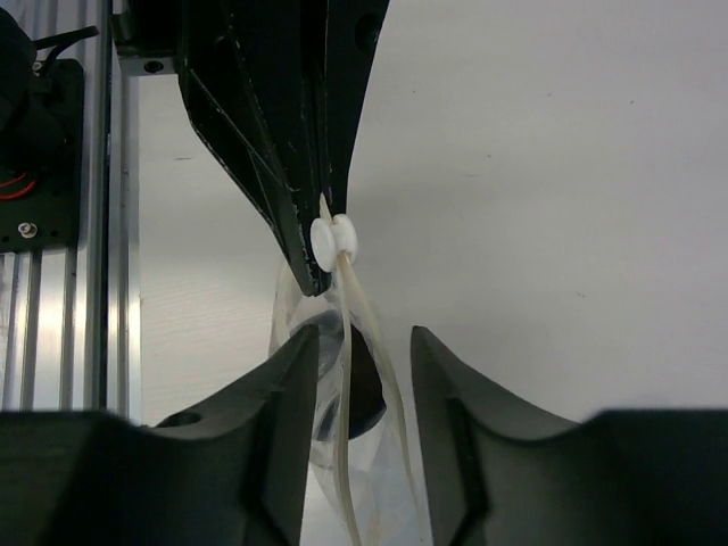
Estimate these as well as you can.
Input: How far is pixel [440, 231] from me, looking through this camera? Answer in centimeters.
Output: approximately 41.8 centimeters
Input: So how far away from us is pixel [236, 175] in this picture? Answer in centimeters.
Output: approximately 15.6 centimeters
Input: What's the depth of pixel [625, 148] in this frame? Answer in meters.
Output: approximately 0.459 meters
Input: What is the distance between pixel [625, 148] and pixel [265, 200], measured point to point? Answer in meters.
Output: approximately 0.444 meters
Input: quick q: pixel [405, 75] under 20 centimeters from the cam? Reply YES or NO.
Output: NO
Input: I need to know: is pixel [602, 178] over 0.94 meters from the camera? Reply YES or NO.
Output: NO
